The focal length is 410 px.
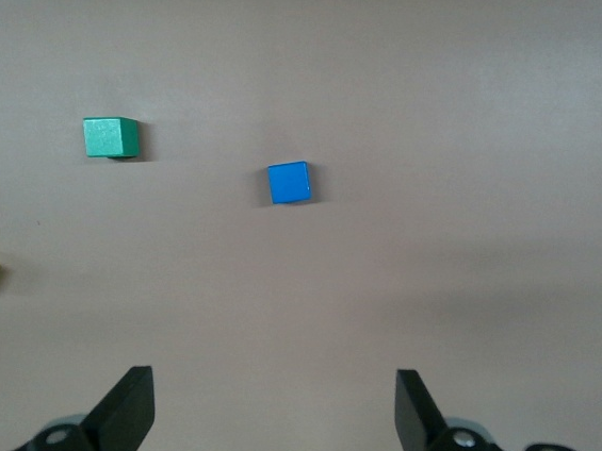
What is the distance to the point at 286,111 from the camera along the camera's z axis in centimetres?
56.5

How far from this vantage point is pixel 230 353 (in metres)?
0.62

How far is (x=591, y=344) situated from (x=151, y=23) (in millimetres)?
779

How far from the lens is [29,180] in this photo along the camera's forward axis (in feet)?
1.94

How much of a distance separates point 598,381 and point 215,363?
58.2cm

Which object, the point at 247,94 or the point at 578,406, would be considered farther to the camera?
the point at 578,406

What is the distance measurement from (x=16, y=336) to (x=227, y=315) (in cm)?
32.8

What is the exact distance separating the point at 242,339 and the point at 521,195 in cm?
45.5

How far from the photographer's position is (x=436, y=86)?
0.56 metres

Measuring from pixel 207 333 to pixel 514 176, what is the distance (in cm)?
49.8

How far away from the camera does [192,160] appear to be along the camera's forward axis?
57.9 centimetres

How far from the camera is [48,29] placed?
0.56 metres

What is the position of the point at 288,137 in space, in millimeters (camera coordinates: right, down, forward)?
(-17, -121, 571)

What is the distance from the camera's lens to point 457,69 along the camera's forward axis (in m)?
0.55

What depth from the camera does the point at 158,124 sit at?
0.57m

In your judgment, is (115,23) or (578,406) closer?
(115,23)

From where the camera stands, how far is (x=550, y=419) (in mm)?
624

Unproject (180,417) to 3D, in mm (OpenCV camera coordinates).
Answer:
(-189, 302, 642)

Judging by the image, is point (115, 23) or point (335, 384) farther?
point (335, 384)

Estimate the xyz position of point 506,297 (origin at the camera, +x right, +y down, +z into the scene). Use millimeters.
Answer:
(302, 106, 597)

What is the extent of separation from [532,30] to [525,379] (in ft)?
1.64
